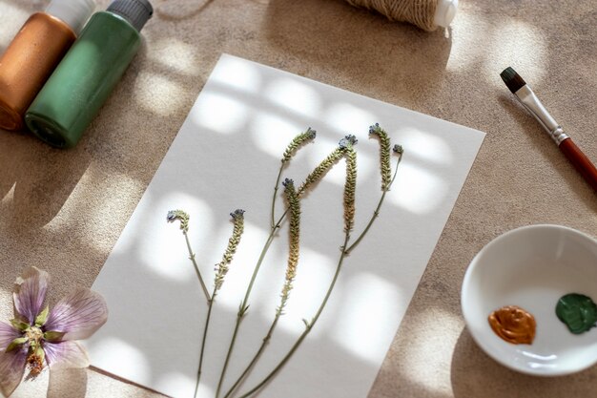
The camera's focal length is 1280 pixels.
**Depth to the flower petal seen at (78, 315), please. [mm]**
776

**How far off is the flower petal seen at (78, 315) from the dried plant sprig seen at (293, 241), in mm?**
137

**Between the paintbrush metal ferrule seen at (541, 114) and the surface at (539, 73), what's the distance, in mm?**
35

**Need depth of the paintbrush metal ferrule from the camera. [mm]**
795

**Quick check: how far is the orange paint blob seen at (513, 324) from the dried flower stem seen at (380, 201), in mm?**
114

